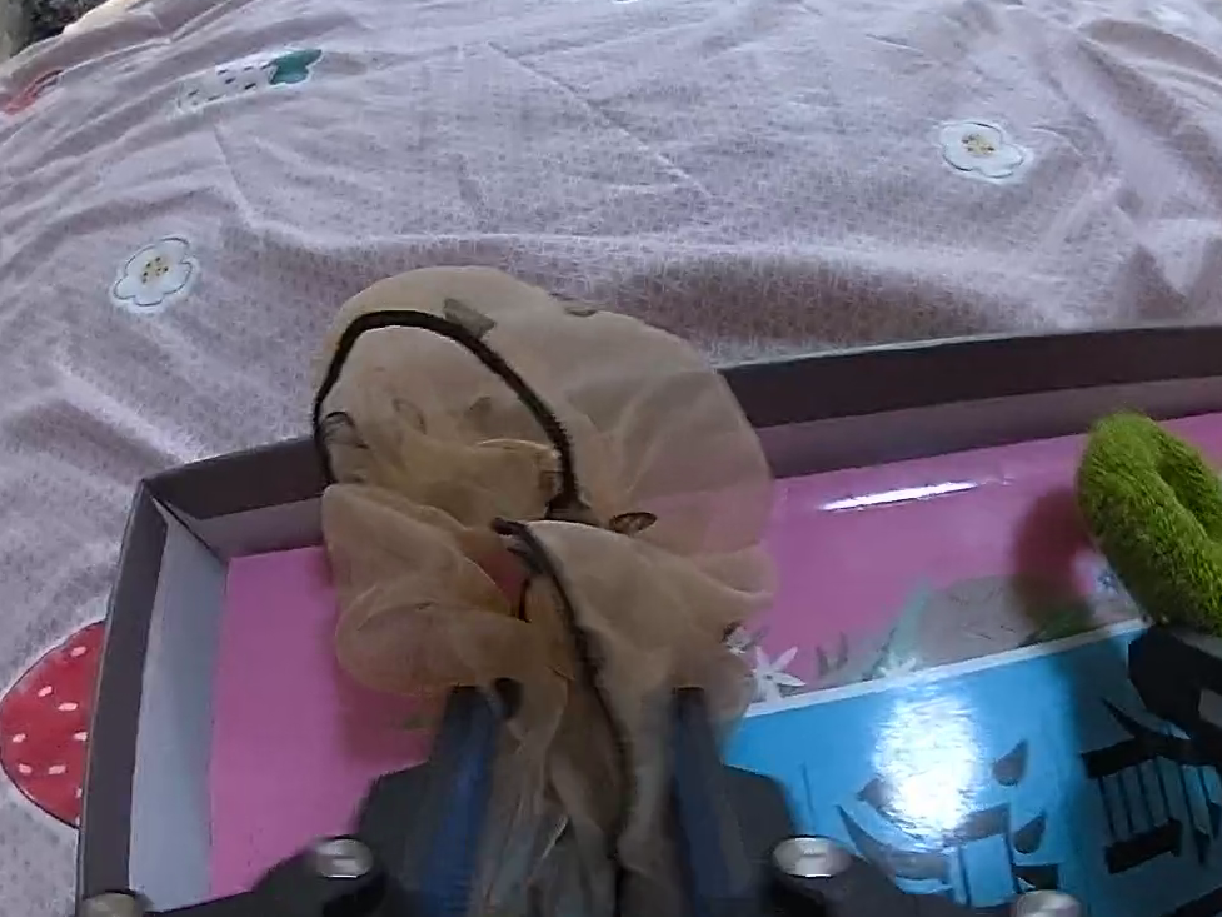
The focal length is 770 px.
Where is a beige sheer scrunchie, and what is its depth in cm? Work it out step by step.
Position in the image: (549, 492)
Opposite edges: (338, 651), (754, 613)
Size in pixels = √((754 − 338)² + (651 − 613)²) = 418 px
True size ≈ 6.5 cm
Distance = focal length × true size ÷ size in pixels = 770 × 6.5 ÷ 418 = 12.0 cm
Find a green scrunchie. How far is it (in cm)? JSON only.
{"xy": [1161, 514], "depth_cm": 11.2}
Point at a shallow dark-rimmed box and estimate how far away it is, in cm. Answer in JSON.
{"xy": [862, 407], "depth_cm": 15.1}
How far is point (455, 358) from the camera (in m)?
0.114
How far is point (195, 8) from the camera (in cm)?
37.8
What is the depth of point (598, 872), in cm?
10.5
